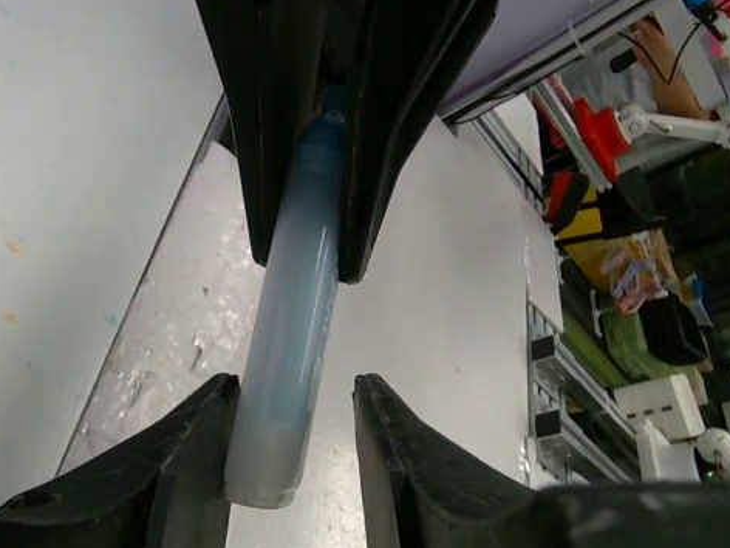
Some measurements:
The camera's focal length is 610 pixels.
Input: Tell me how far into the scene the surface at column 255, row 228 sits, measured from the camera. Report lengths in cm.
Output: 13.7 cm
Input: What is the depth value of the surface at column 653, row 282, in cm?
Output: 350.3 cm
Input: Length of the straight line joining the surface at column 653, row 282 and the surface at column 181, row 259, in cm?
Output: 356.2 cm
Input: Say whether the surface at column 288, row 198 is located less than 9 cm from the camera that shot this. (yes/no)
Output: no
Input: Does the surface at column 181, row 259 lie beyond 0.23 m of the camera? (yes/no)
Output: yes
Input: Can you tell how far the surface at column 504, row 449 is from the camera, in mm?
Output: 662 mm
